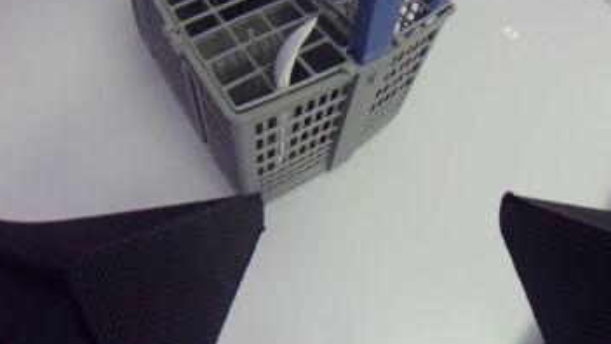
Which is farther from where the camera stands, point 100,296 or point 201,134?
point 201,134

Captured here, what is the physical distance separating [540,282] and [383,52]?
0.132 metres

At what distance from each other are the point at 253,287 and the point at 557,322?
20.1 centimetres

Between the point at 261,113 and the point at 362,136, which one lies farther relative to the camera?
the point at 362,136

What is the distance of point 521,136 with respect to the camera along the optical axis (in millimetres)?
313

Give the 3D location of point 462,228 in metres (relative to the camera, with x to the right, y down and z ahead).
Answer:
(0.112, 0.044, 0.272)

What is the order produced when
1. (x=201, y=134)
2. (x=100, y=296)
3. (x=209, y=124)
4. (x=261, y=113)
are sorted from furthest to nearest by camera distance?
(x=201, y=134)
(x=209, y=124)
(x=261, y=113)
(x=100, y=296)

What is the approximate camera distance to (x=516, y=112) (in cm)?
32.5

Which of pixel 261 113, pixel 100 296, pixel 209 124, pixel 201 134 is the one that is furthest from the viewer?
pixel 201 134

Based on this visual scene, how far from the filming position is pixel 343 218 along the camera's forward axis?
10.69 inches

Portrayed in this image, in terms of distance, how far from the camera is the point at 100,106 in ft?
0.963

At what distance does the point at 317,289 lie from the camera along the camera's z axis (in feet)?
0.815

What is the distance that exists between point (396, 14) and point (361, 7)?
0.65 inches

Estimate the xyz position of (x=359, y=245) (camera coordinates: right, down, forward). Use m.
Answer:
(0.035, 0.050, 0.263)

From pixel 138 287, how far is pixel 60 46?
36.2 centimetres

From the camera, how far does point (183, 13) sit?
188mm

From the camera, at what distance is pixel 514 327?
0.238 m

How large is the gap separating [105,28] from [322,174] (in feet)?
0.827

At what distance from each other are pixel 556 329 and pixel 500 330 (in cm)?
20.1

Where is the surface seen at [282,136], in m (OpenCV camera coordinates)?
(-0.011, -0.018, 0.198)

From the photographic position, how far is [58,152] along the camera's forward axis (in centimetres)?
27.2

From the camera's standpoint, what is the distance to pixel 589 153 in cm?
31.0

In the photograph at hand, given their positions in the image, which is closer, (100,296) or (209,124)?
(100,296)
